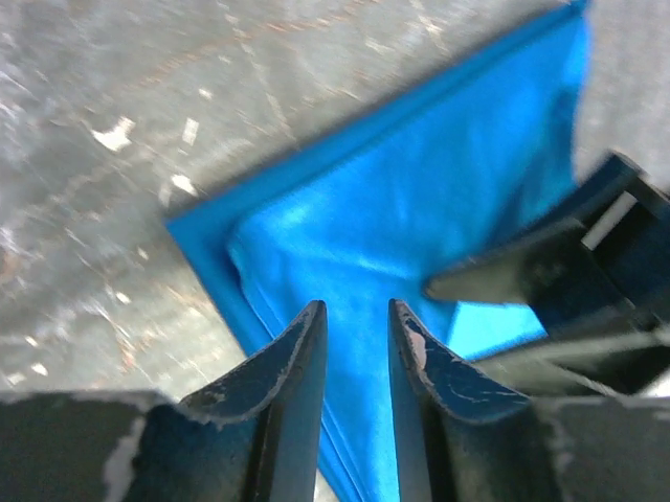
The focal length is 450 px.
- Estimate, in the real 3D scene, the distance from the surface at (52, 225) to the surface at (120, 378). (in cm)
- 5.8 centimetres
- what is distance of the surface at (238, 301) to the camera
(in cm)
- 17.4 centimetres
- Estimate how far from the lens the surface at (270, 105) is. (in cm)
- 16.1 centimetres
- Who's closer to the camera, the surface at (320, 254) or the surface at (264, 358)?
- the surface at (264, 358)
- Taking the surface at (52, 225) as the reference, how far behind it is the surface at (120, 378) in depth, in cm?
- 2.6 centimetres
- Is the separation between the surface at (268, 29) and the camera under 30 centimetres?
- yes
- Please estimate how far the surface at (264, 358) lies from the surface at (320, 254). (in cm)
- 10.3 centimetres
